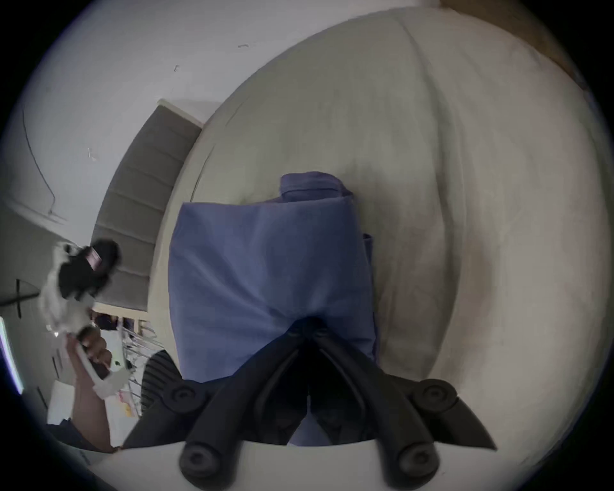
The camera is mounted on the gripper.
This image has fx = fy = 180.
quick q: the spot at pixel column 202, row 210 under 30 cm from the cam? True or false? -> True.
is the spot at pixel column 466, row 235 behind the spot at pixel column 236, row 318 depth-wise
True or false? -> False.
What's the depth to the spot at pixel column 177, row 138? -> 75.7 cm.
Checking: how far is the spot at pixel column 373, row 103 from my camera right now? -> 13.1 cm.
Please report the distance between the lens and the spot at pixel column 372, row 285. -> 9.8 cm.
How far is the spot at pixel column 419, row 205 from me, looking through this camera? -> 9.2 cm.
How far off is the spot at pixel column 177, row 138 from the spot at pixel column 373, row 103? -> 113.7 cm.
